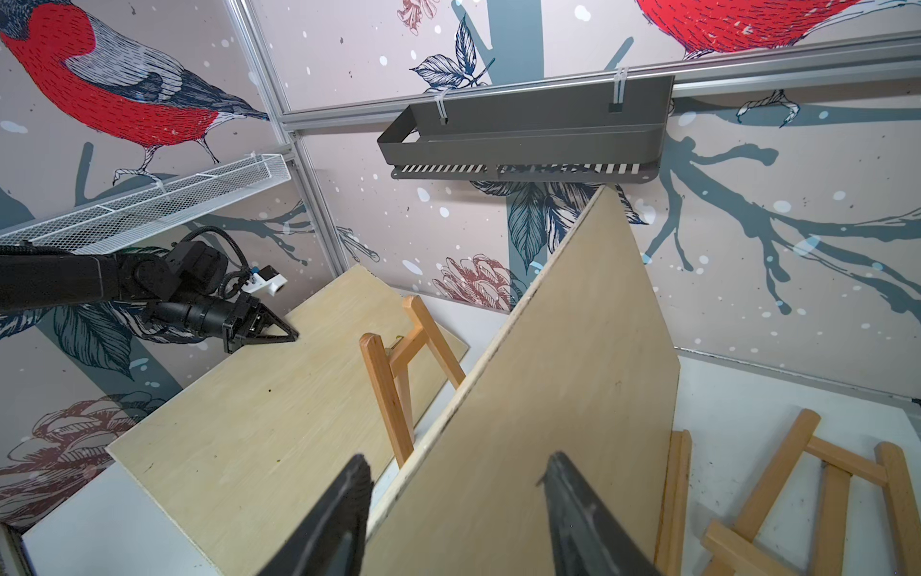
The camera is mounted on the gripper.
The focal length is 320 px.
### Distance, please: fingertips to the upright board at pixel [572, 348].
It measures 20.5 centimetres.

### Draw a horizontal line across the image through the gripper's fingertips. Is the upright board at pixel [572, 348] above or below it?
The upright board at pixel [572, 348] appears above the gripper's fingertips in the image.

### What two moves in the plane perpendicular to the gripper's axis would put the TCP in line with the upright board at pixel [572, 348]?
Shift 9.6 centimetres right and 8.1 centimetres down.

